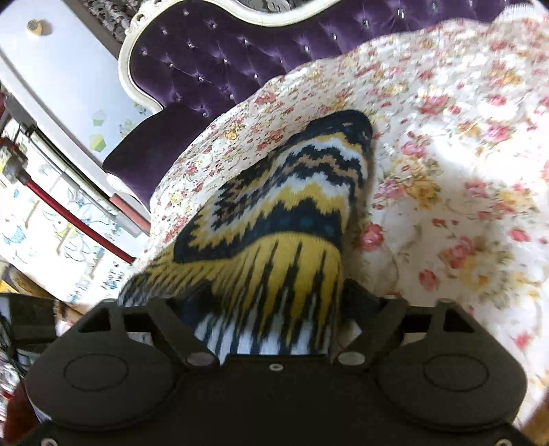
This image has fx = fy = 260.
- the sweater at x=285, y=206 camera depth: 150 millimetres
- closer: the purple tufted headboard at x=212, y=61 or the floral bedspread at x=446, y=172: the floral bedspread
- viewer distance to the spot at x=103, y=214: 1028 millimetres
- measured distance the purple tufted headboard at x=212, y=61 to the floral bedspread at x=446, y=172: 748 millimetres
- farther item, the spot at x=115, y=111 vs the spot at x=453, y=96: the spot at x=115, y=111
- the spot at x=295, y=210 depth (from camera): 143 millimetres
- the spot at x=453, y=96–the spot at x=115, y=111 distance: 995 millimetres
- depth of the spot at x=334, y=13: 450 millimetres
